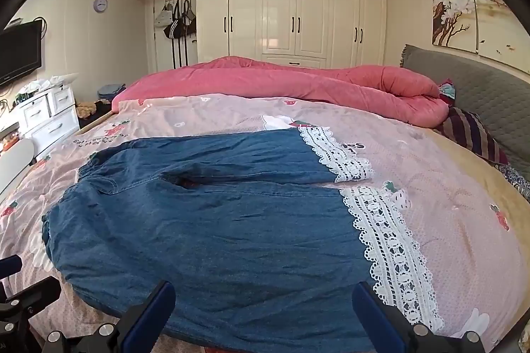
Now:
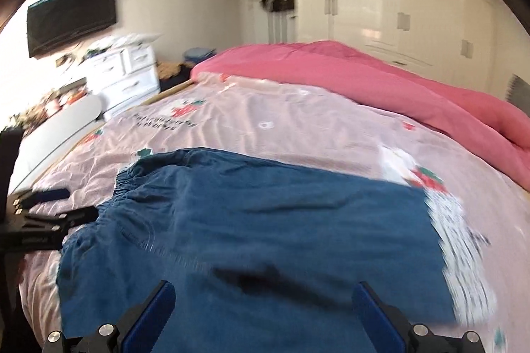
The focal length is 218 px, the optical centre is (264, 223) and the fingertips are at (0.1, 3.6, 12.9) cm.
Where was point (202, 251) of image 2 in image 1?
[153, 172]
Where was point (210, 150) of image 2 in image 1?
[145, 139]
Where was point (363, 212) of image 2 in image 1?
[251, 145]
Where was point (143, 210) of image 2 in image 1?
[106, 177]
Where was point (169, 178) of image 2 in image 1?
[120, 157]
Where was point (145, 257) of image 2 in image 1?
[114, 196]
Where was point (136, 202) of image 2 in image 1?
[100, 175]
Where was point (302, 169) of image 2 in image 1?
[208, 136]
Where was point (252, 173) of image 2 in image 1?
[176, 145]
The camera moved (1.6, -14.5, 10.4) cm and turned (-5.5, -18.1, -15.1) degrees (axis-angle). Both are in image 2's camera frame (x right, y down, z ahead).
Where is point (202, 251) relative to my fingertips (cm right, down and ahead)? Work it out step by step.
Match in image 1: (153, 172)
Lens distortion: too large to triangulate
Estimated depth: about 18.1 cm
Right of the camera: about -5.3 cm
Down from the camera: about 2.4 cm
From the fingertips = (right, down, depth) - fingertips = (-5.3, 2.4, 18.1) - (0.1, 3.6, 12.9) = (-5.4, -1.2, 5.2) cm
Between the fingers? no
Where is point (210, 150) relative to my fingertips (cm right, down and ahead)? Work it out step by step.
Match in image 1: (145, 139)
Lens distortion: too large to triangulate
Estimated depth: about 29.5 cm
Right of the camera: about -7.7 cm
Down from the camera: about -10.5 cm
From the fingertips = (right, down, depth) - fingertips = (-7.7, -10.5, 29.5) - (0.1, 3.6, 12.9) = (-7.8, -14.1, 16.6) cm
Between the fingers? no
